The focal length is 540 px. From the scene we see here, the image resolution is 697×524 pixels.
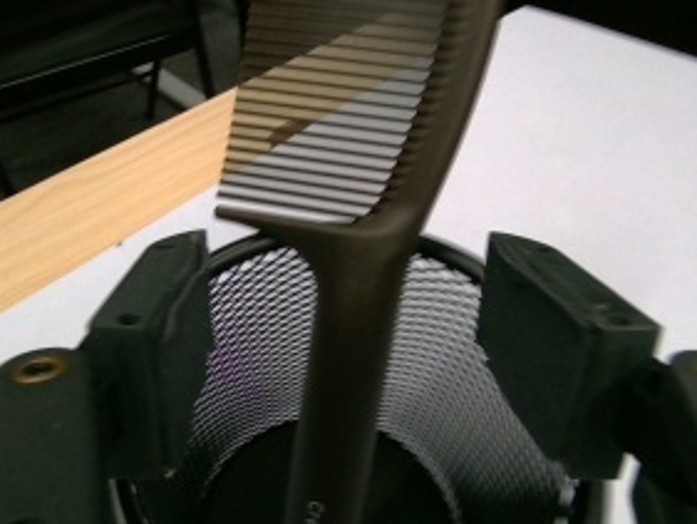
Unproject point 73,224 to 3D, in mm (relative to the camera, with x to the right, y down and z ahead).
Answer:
(-152, -21, 286)

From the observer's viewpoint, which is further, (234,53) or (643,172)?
(234,53)

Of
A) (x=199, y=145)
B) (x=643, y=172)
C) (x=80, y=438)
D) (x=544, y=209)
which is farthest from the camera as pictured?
(x=199, y=145)

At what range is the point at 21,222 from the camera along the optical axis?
28.6 cm

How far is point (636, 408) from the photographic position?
3.00 inches

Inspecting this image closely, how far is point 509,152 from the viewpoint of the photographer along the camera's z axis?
12.66 inches

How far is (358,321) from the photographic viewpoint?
0.315 ft

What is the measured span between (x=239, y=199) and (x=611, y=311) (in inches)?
2.47

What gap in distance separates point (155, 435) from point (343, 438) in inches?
1.49

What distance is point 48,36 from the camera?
2.814 feet

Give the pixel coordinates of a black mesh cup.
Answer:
(477, 396)

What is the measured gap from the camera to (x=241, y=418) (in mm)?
173

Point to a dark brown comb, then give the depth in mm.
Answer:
(368, 125), 94 mm

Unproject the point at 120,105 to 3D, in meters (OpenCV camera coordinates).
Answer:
(-0.633, -0.433, 1.452)

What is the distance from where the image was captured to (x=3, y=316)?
21.9 centimetres

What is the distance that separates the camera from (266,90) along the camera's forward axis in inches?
3.76

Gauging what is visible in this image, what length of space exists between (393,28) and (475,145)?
9.57 inches

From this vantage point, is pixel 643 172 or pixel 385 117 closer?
pixel 385 117

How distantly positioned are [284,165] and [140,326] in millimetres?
40
